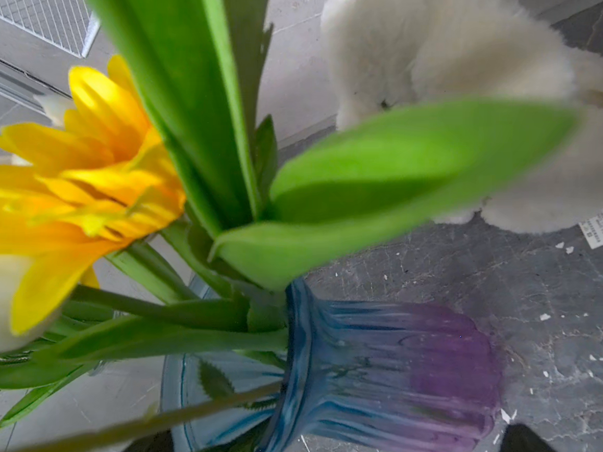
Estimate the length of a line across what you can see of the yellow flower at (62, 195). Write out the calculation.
Real size: about 3.9 cm
Opposite edges: (4, 128), (111, 252)
Size in pixels = sqrt((111 - 4)^2 + (252 - 128)^2) = 164 px
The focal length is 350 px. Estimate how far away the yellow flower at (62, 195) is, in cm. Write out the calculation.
Depth = focal length * real size / size in pixels = 350 * 3.9 / 164 = 8.3 cm
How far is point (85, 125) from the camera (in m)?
0.092
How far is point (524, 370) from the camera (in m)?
0.265
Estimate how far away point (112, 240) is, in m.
0.081
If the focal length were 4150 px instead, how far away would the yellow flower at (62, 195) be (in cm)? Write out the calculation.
Depth = focal length * real size / size in pixels = 4150 * 3.9 / 164 = 98.7 cm
